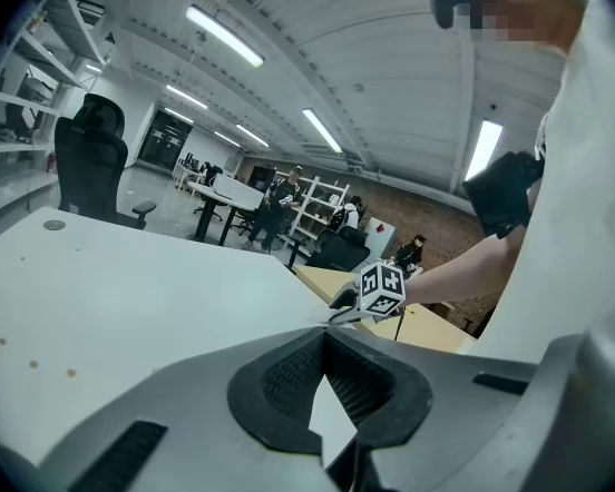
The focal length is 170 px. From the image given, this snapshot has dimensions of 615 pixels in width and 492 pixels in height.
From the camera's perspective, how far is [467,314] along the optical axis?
2.26 meters

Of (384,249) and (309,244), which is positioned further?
(309,244)

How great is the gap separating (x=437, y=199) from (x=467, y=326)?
2569 mm

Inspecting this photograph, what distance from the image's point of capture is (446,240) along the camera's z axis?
2782mm

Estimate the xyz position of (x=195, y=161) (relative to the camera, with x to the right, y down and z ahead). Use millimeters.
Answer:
(-3601, -2674, 4578)

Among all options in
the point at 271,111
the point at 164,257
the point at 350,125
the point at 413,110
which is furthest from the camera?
the point at 271,111

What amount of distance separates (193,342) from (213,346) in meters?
0.03

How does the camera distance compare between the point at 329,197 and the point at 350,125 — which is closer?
the point at 350,125

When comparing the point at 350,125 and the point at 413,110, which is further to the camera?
the point at 350,125

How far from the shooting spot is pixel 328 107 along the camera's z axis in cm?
226.4

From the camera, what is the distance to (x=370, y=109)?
82.21 inches

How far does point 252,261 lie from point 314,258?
49.63 inches

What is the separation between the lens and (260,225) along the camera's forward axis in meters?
2.85

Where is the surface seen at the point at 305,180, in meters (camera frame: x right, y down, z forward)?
(-0.059, -1.793, 4.457)

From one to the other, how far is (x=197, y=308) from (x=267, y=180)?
4.51 meters

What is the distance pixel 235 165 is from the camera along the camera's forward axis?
17.060 ft

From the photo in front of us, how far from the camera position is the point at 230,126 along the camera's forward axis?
453.9 cm

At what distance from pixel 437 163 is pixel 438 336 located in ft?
10.31

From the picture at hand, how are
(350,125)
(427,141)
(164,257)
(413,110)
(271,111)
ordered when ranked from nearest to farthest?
1. (164,257)
2. (413,110)
3. (427,141)
4. (350,125)
5. (271,111)

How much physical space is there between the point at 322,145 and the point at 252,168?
7.782 ft

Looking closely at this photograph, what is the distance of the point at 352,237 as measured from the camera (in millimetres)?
1706

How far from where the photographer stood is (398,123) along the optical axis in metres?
2.05

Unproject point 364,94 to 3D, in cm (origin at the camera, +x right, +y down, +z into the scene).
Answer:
(76.9, -216.7, 182.1)
